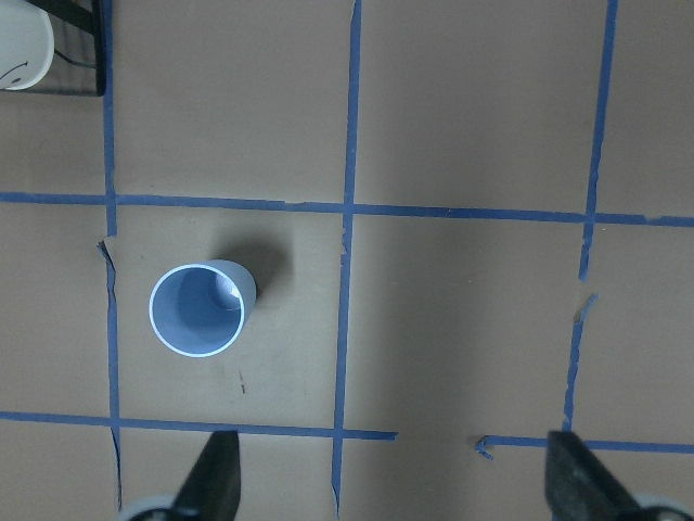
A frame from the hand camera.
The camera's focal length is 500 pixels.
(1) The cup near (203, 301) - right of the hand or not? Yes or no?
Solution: no
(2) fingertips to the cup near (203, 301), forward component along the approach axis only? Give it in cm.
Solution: roughly 35.7cm
